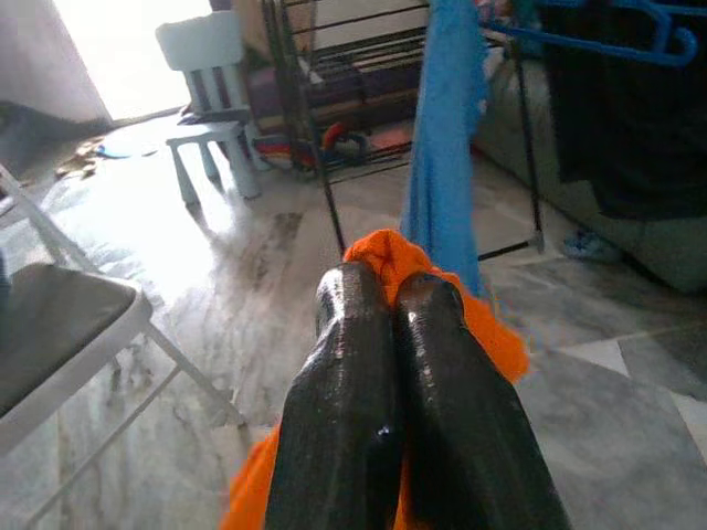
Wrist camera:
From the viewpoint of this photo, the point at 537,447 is 0.061 metres away.
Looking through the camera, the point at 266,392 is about 0.971 metres away.
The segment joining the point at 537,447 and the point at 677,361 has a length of 1.059 metres.
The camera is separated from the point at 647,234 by 1.009 metres.
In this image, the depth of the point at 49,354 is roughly 0.594 metres.
